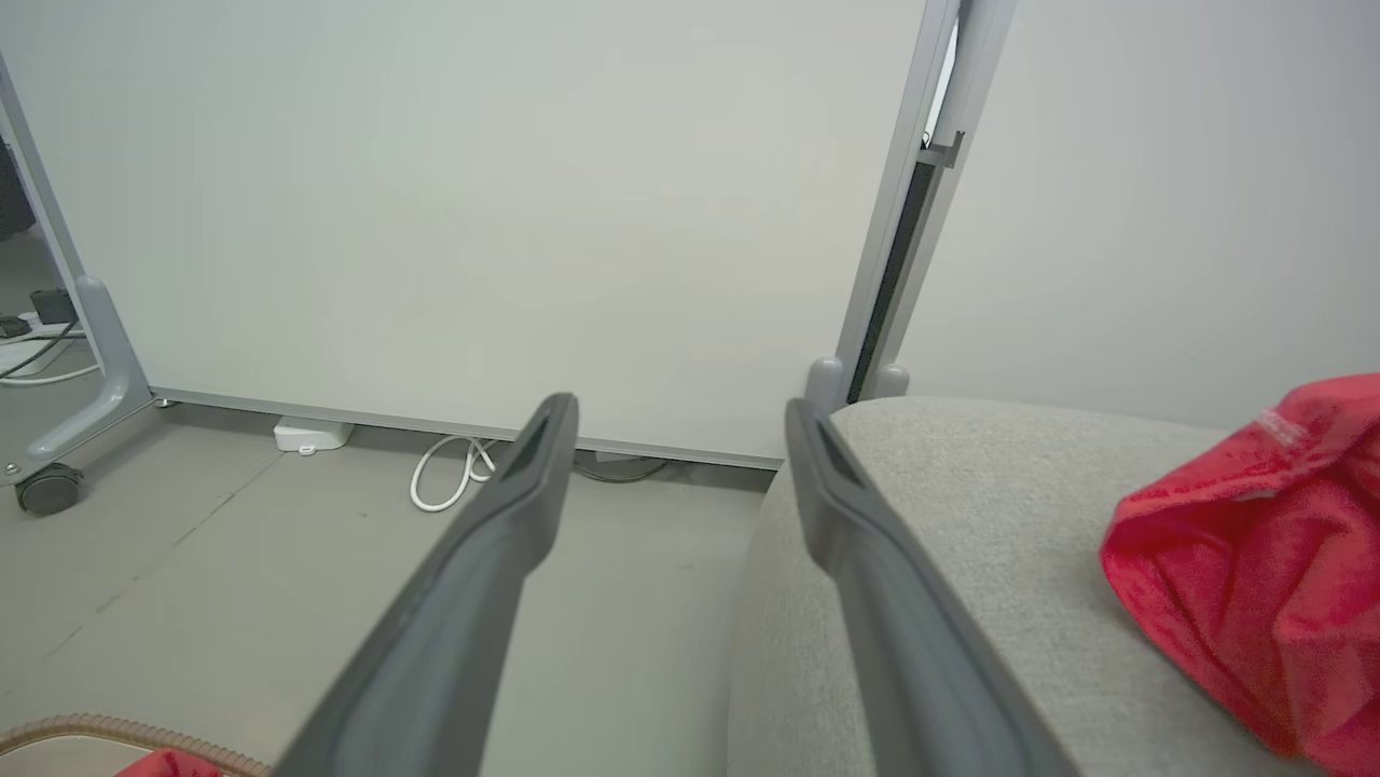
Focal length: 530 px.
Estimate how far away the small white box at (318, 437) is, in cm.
72.4
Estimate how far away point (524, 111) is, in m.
0.52
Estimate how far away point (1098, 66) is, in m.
0.46
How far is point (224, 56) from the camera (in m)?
0.51
